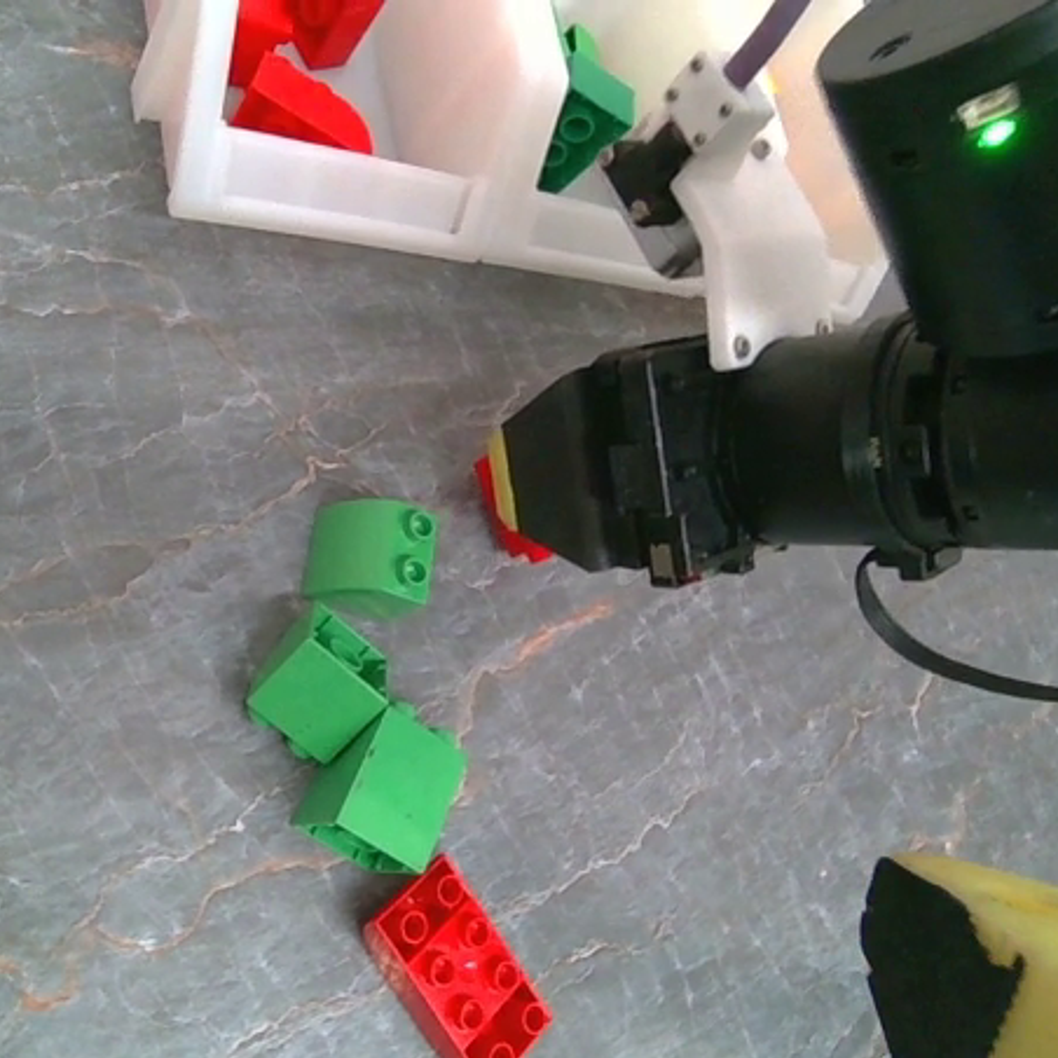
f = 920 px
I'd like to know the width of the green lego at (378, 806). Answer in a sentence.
The estimated width of the green lego at (378, 806) is 3.6 centimetres.
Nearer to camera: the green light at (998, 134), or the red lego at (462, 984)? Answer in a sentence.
Looking at the green light at (998, 134) and the red lego at (462, 984), what sits nearer the lens is the green light.
